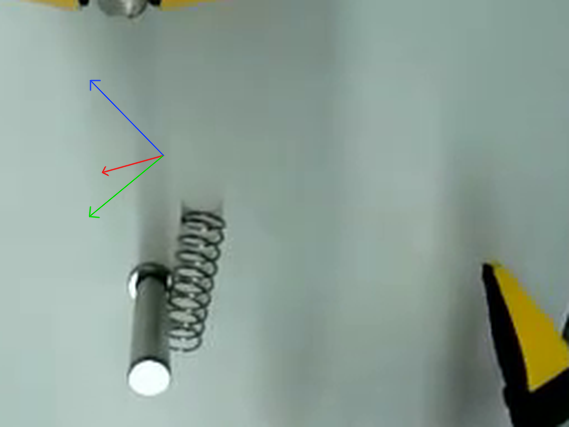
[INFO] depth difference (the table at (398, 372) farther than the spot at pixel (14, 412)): 44 mm
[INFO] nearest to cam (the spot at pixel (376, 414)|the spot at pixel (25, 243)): the spot at pixel (25, 243)
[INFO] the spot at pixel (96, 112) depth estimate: 143 mm
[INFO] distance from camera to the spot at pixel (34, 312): 159 mm
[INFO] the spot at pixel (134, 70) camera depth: 142 mm
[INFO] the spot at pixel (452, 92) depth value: 176 mm
